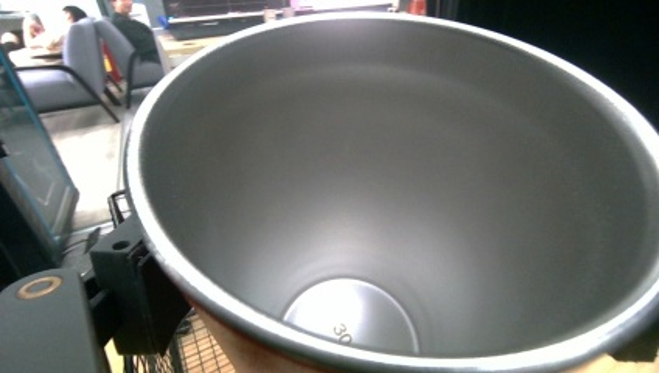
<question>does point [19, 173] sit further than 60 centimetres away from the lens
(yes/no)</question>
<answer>yes</answer>
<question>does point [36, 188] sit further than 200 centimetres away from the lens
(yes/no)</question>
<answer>no</answer>
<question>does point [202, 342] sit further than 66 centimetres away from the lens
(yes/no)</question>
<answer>no</answer>
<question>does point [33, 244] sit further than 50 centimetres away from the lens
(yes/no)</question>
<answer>yes</answer>
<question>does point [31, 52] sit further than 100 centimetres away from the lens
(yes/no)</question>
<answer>yes</answer>
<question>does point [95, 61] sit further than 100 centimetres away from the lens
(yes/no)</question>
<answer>yes</answer>
